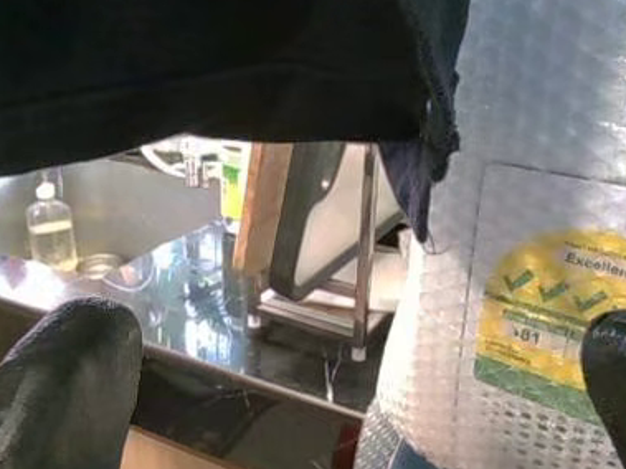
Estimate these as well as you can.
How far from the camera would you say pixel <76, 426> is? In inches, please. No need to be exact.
3 in
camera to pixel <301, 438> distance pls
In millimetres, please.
525 mm
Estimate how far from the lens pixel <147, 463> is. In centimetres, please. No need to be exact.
63 cm
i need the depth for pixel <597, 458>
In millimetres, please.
275 mm
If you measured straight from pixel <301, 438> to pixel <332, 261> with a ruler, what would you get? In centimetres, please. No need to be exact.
14 cm
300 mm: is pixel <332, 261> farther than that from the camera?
yes
